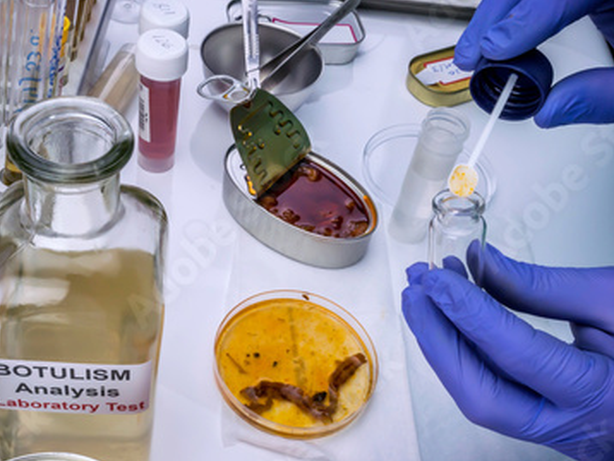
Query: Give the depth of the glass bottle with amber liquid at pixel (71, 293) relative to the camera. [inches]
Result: around 17.8 in
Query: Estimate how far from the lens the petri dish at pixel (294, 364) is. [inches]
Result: around 23.1 in
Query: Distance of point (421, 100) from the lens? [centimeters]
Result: around 75.2 cm
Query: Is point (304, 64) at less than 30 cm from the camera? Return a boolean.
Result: false
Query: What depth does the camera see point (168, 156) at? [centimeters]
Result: around 67.3 cm
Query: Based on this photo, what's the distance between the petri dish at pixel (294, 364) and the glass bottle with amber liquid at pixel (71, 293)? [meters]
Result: around 0.170 m
